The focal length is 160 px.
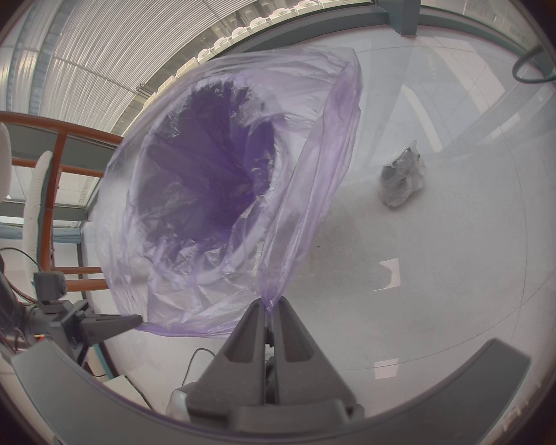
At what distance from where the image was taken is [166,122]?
5.75 inches

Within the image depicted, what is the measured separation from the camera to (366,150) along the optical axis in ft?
0.939

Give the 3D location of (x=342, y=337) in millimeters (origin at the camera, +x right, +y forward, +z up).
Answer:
(141, 297, -249)

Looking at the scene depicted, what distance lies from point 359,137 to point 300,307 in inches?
15.04

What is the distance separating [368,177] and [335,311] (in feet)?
0.914

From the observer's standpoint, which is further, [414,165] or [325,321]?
[325,321]

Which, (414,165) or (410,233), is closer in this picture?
(414,165)

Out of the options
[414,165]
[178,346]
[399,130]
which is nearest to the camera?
[414,165]

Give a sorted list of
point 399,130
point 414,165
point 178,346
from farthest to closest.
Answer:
point 178,346, point 399,130, point 414,165

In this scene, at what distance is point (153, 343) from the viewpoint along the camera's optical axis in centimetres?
56.7

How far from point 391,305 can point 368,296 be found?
0.054 m

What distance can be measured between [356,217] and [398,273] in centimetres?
14.0

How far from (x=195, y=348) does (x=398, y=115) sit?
892 millimetres

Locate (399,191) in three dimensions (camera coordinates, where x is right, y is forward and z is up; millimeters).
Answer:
(205, 232, 50)

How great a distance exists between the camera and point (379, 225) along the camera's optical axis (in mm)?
281

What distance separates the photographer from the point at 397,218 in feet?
0.881

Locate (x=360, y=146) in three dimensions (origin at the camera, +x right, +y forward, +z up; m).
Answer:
(0.169, 0.291, 0.153)

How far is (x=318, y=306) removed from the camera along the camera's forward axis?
12.55 inches

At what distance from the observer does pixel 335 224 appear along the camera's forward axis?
0.311m

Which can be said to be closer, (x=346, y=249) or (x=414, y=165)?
(x=414, y=165)

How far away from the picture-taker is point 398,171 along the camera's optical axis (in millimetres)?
200

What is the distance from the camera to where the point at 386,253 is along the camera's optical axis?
0.275 metres
